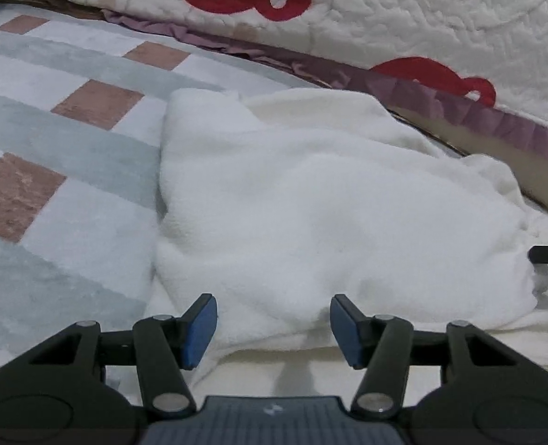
The camera depth at the spot at (306, 125) is 30.7cm.
The spot at (231, 225) is at a depth of 18.7cm.
The distance between the lens and the checked rug at (33, 128) is 24.1cm.
The spot at (434, 54) is farther from the camera than the spot at (63, 214) by 19.3cm.
Along the camera's viewing axis, the spot at (305, 352) is 20.0cm out.
The range from the camera to the purple frill at (501, 119) is 43.1cm.
The depth gap between the spot at (146, 236) and the farther spot at (527, 158) is 24.0cm.
The vector from the checked rug at (33, 128) to the purple frill at (501, 119) has a length of 58.7cm.
